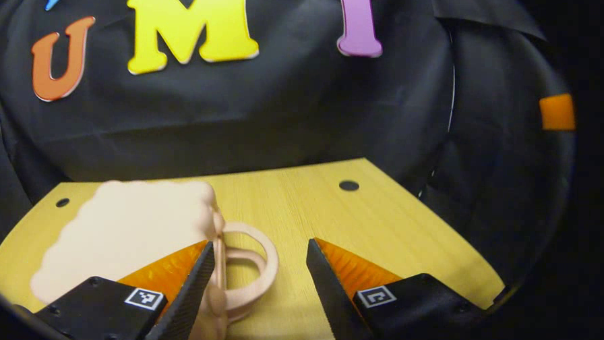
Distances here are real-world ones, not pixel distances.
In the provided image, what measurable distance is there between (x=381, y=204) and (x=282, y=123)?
12.37 inches

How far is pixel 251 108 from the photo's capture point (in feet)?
1.526

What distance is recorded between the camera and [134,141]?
407mm

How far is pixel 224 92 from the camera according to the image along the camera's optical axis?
16.84 inches

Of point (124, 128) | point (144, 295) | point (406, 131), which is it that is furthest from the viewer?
point (406, 131)

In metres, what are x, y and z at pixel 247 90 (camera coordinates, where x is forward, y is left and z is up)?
(0.442, 0.119, 0.206)

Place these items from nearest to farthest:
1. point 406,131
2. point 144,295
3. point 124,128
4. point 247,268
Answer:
1. point 144,295
2. point 247,268
3. point 124,128
4. point 406,131

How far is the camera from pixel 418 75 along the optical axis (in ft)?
1.844

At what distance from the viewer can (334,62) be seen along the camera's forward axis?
18.60 inches

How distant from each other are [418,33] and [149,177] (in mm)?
983

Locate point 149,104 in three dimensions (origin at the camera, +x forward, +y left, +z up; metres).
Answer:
(0.383, 0.350, 0.169)

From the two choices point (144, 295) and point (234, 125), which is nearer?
point (144, 295)

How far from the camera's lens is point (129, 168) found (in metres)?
0.434

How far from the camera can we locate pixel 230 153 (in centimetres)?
50.6

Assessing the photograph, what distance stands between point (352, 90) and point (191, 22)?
45.0 centimetres

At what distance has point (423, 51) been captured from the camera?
0.532 m

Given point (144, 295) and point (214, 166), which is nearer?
point (144, 295)

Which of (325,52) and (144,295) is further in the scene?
(325,52)

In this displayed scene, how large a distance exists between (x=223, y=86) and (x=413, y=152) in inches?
25.51

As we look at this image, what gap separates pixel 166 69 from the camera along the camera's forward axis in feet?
1.180

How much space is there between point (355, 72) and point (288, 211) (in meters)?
0.427

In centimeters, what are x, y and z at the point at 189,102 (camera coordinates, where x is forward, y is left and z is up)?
(41.2, 25.3, 17.4)
